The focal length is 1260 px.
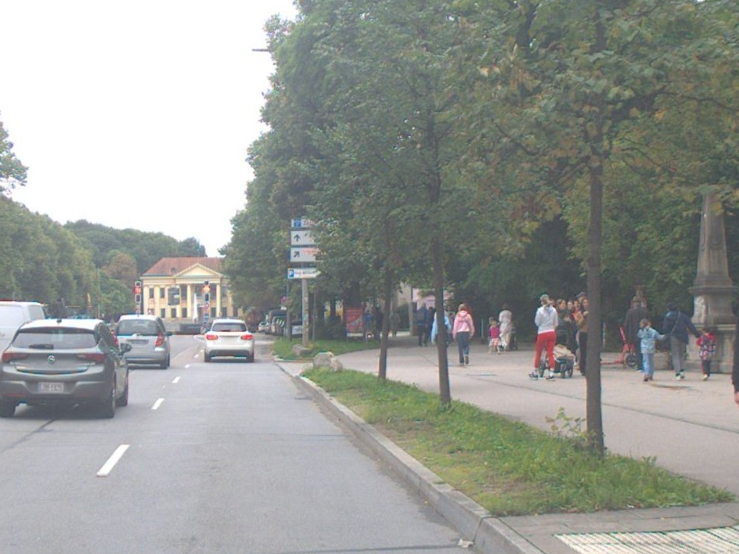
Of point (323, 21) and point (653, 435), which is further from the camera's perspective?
point (323, 21)

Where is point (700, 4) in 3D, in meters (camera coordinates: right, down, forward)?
(2.69, -2.12, 10.69)

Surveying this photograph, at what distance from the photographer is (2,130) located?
249 feet

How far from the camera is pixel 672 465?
10.4 metres

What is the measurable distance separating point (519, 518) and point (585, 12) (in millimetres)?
3643

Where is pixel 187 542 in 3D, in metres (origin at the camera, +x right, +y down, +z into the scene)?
(-1.22, 1.70, 8.40)

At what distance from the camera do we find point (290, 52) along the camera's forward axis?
52653 mm

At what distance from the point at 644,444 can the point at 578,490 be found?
3.40 m

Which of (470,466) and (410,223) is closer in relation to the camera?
(470,466)

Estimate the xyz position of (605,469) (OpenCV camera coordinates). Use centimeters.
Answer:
(172, 135, 941)

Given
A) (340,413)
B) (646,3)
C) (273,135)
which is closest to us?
(646,3)

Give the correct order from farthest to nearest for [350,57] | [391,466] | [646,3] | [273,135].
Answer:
[273,135], [350,57], [391,466], [646,3]

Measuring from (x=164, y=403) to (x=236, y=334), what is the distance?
22.3 meters

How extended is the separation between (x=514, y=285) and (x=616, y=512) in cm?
4176

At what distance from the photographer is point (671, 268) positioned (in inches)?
1228

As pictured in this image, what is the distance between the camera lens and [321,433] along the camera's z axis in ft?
53.1

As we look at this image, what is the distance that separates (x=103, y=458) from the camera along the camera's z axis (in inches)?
512

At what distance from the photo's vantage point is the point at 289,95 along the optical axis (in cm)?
5647

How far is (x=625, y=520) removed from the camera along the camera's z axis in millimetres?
8313

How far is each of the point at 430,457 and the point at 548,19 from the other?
432 cm

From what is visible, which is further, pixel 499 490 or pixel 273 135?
pixel 273 135

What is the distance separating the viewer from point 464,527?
920 cm

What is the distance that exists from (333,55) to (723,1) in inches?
280
